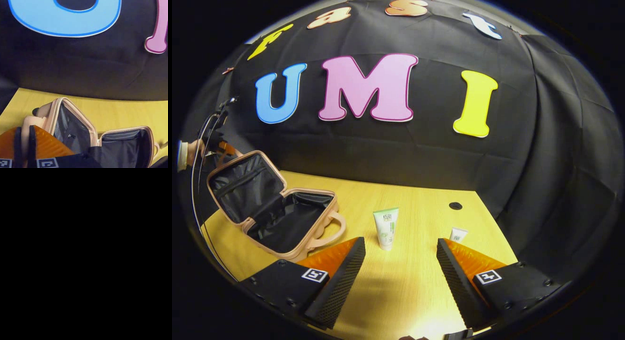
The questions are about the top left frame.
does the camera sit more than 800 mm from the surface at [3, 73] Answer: no
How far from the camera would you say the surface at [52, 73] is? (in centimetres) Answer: It's roughly 41.1 cm from the lens.
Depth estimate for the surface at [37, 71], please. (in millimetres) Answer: Estimated at 395 mm.
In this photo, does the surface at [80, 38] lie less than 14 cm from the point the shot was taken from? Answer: no
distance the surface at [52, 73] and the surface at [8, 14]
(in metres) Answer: Straight line: 0.259 m.
